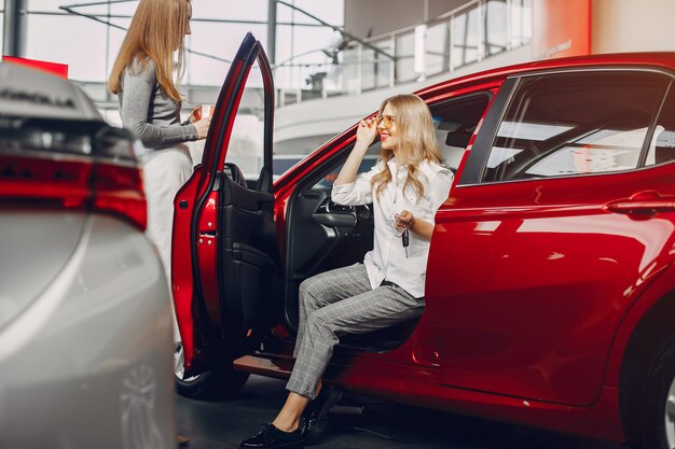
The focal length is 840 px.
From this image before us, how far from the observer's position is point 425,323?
271 centimetres

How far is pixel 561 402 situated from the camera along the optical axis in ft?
7.92

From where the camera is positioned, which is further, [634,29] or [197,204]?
[634,29]

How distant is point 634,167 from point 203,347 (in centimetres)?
161

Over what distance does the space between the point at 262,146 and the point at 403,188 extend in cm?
78

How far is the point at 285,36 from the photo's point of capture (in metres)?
18.3

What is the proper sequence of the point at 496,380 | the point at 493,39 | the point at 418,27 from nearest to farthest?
the point at 496,380
the point at 493,39
the point at 418,27

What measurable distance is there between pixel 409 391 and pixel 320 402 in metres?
0.46

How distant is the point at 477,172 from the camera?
105 inches

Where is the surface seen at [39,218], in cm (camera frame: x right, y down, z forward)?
(-39, -1, 110)

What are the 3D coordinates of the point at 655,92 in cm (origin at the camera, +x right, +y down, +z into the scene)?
(92, -38, 243)

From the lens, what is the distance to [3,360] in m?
1.00

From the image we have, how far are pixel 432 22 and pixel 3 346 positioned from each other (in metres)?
13.1

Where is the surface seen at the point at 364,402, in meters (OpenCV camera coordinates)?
(0.12, 0.79, 3.73)

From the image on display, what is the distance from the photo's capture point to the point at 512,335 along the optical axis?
249 centimetres

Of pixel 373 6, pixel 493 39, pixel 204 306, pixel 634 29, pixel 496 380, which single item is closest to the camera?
pixel 496 380

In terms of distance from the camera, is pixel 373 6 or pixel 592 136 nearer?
pixel 592 136

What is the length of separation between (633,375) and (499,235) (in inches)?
21.4

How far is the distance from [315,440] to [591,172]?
1.39m

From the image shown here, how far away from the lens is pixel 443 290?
2615mm

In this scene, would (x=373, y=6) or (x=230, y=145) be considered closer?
(x=230, y=145)

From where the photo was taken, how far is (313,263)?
346 centimetres

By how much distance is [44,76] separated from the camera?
1.22m
